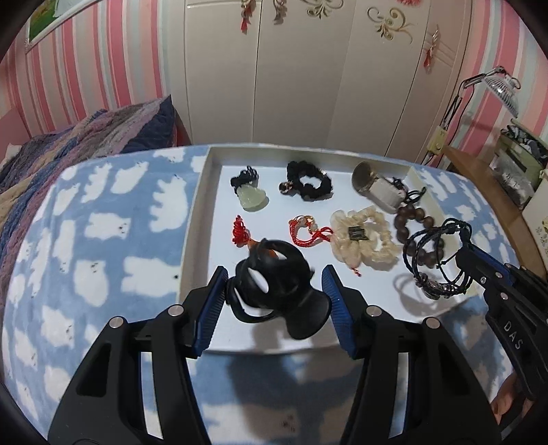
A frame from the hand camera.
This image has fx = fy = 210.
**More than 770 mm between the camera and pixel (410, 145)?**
yes

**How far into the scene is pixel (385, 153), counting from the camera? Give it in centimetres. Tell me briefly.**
From the viewpoint of this photo, pixel (385, 153) is 112.7 cm away.

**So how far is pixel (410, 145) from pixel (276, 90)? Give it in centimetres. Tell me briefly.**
The straight-line distance between pixel (410, 145) and pixel (276, 90) is 89.4 cm.

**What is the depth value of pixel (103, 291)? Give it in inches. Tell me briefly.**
The distance between the lens and pixel (103, 291) is 6.0 in.

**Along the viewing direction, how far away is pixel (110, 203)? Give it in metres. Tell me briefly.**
The depth of pixel (110, 203) is 0.219 m.

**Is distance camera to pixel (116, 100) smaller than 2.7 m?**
yes

